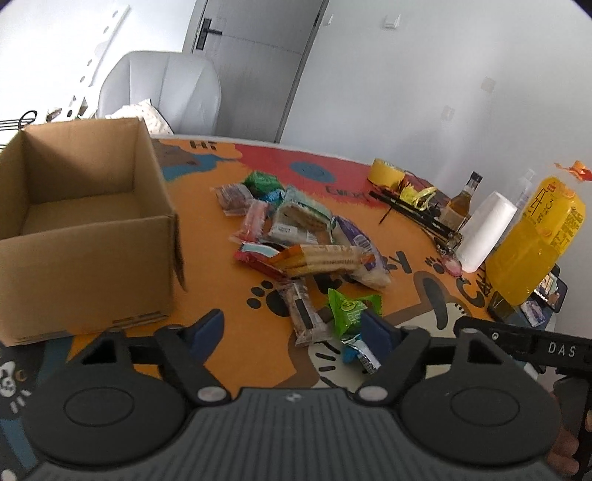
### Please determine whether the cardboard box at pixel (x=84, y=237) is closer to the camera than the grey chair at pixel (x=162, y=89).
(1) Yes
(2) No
1

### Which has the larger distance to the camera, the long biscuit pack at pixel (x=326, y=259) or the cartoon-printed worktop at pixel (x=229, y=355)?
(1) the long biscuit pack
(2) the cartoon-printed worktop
1

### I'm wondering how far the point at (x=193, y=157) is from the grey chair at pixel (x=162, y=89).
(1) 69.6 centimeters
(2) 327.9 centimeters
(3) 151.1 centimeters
1

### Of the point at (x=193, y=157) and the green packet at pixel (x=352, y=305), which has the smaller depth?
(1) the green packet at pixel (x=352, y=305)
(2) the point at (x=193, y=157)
1

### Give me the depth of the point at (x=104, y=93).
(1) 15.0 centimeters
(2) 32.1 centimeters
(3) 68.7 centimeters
3

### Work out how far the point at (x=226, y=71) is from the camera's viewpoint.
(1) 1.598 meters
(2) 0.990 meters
1

